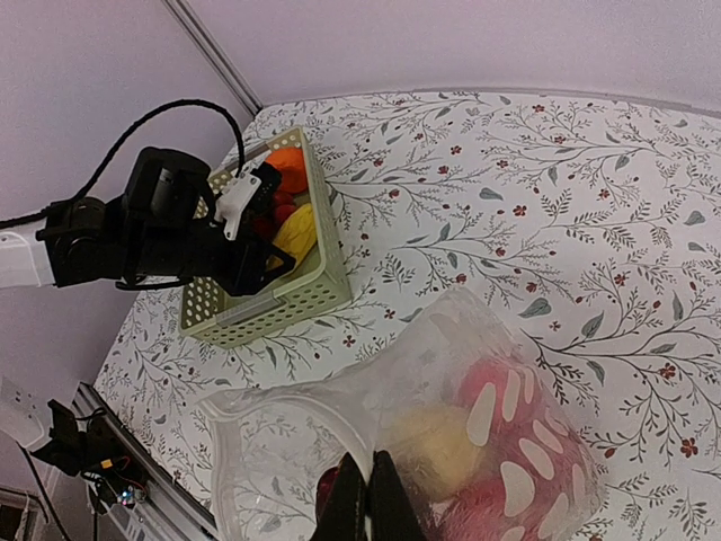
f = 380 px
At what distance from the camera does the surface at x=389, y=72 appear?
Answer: Around 0.626 metres.
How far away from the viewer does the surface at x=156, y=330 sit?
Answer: Around 0.576 metres.
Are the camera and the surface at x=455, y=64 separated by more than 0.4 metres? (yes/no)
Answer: Yes.
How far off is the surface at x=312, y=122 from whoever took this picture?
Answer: Around 0.694 metres.
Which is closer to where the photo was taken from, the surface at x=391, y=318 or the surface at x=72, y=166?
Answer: The surface at x=391, y=318.
